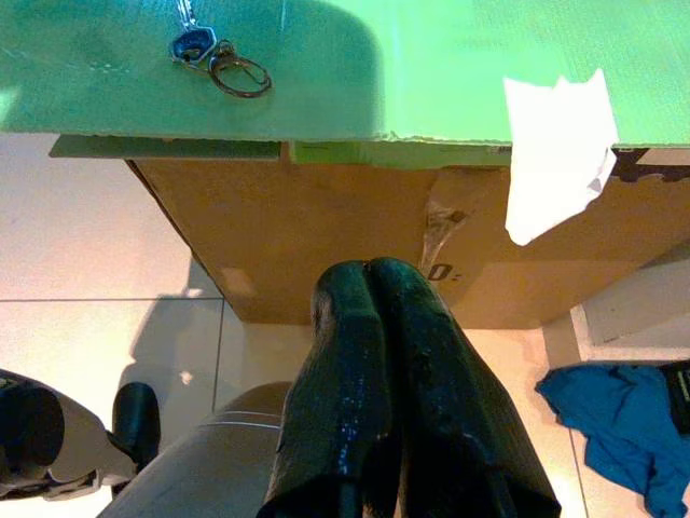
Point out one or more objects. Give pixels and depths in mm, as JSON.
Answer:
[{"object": "keys", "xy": [221, 59], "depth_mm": 189}]

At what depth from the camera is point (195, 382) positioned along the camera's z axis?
69.5 cm

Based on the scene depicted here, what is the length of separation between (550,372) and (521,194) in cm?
64.7

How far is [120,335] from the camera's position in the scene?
721 millimetres

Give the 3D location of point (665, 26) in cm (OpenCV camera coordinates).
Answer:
(15.4, -10.9, 21.1)

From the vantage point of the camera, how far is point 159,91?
0.184m

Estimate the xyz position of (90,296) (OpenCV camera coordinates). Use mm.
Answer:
(-441, 76, 744)

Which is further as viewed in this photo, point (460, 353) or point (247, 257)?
point (247, 257)

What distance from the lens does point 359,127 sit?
0.180 m

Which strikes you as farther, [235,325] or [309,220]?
[235,325]

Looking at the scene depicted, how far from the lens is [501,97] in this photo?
0.188m

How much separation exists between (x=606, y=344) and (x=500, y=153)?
0.567 meters

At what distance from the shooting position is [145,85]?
0.610 feet

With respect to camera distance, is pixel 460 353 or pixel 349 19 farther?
pixel 349 19

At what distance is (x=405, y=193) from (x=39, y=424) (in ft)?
1.230

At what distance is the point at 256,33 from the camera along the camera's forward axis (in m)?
0.199

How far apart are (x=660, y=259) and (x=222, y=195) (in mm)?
485

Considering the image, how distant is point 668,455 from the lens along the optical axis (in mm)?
655
